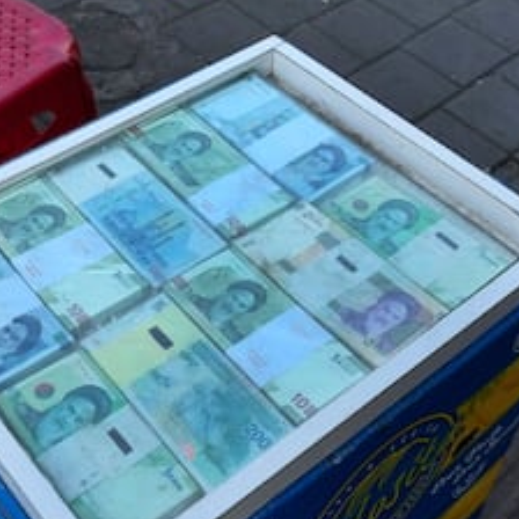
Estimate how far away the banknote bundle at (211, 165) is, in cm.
160.8
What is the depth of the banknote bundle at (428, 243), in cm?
151.5
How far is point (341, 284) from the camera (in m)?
1.44
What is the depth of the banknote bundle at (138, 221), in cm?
152.9
